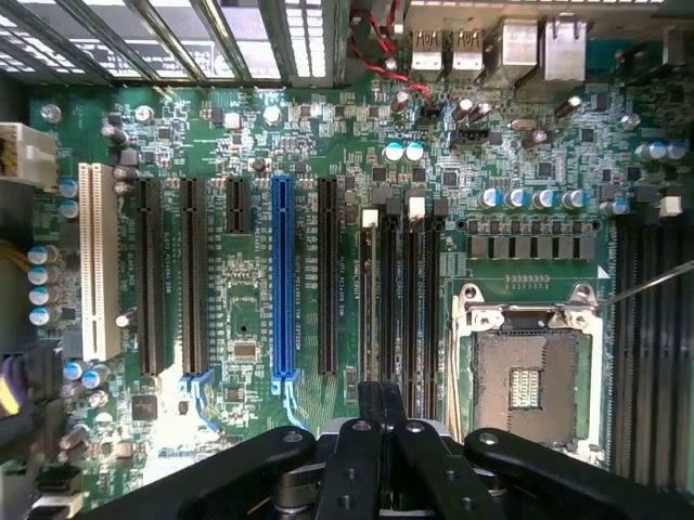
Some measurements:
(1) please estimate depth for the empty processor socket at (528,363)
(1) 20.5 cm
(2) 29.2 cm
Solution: 1
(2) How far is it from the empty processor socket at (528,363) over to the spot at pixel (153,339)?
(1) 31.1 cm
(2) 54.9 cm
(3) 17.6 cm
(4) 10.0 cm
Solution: 3
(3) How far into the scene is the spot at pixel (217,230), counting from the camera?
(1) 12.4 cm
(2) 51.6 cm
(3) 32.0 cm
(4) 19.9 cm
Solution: 4
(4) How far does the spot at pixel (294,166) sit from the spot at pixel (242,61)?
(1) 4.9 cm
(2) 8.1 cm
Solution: 1
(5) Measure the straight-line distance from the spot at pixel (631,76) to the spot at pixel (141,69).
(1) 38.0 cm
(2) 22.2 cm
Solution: 2
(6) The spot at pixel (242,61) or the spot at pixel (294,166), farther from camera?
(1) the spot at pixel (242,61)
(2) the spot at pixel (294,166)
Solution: 2
